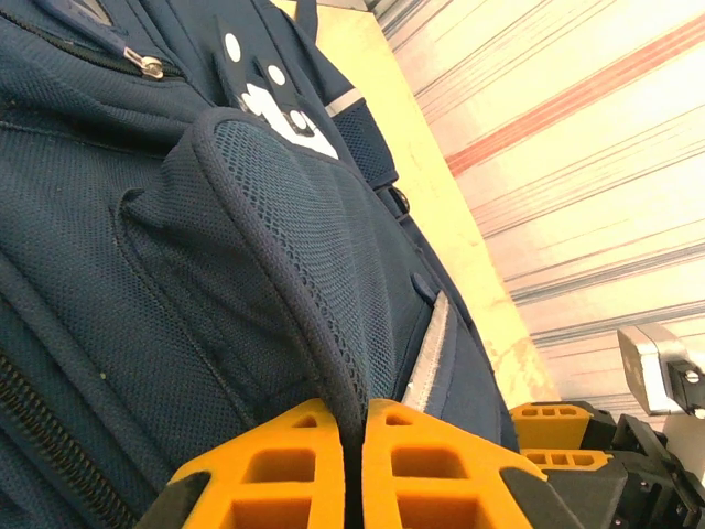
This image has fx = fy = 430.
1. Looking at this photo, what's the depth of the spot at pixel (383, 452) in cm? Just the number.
6.8
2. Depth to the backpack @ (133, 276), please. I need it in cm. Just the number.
10.4
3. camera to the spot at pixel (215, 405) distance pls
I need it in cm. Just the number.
9.9
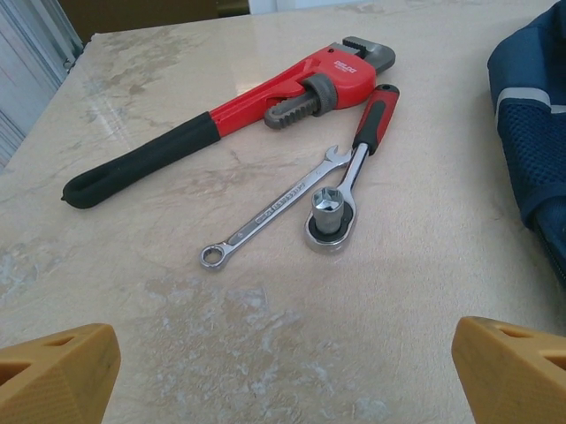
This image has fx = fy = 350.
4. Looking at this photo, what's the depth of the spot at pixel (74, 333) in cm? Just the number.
8.4
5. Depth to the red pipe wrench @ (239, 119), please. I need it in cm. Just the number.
26.8
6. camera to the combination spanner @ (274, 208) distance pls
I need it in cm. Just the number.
22.3
